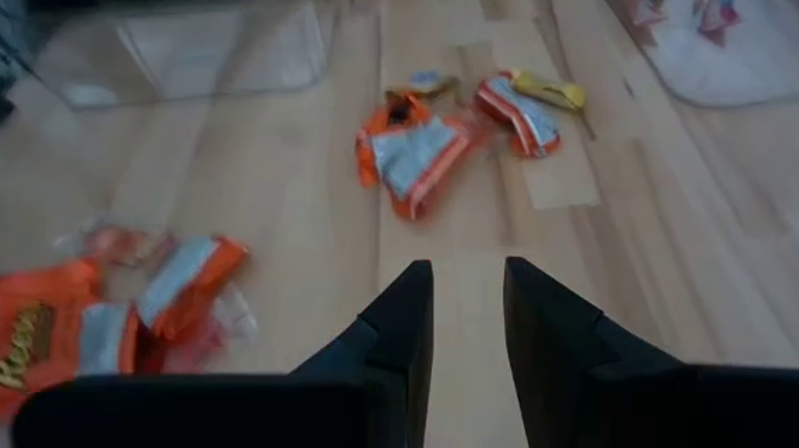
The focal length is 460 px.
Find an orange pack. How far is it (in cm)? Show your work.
Pixel: (175, 303)
Opposite edges: (152, 334), (225, 237)
Span in the image = sqrt((225 - 152)^2 + (334 - 237)^2) = 121 px
Physical span: about 6.2 cm
Depth = focal length * physical span / span in the image = 460 * 6.2 / 121 = 23.6 cm
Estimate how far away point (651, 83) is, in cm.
33.4
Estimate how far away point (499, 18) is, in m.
0.403
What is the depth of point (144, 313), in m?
0.230
